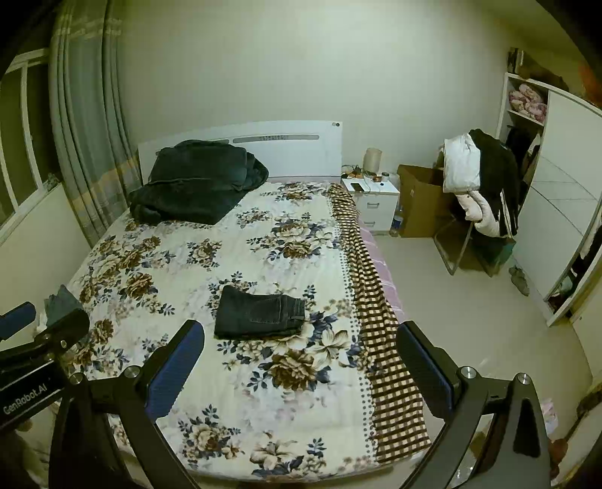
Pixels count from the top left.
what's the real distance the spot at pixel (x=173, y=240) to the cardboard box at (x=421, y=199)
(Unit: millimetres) ~1858 millimetres
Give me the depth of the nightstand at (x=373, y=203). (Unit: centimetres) ~179.4 centimetres
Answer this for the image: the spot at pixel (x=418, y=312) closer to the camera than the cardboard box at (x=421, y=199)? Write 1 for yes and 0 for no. 1
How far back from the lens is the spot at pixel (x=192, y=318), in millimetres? ~781 millimetres
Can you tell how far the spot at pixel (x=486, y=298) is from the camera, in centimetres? ~141.3 centimetres
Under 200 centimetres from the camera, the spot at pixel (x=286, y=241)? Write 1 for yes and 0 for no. 1
